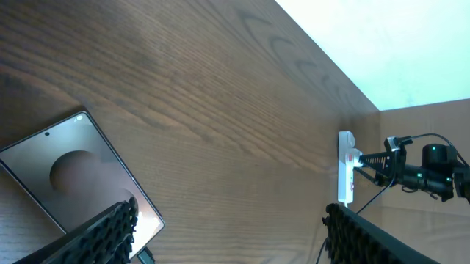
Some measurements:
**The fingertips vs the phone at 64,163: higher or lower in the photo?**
lower

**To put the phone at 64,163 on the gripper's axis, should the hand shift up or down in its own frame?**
down

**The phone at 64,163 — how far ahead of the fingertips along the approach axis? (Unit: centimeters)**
11.7cm

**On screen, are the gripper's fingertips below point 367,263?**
no

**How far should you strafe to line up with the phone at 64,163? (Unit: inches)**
6.4in to the left

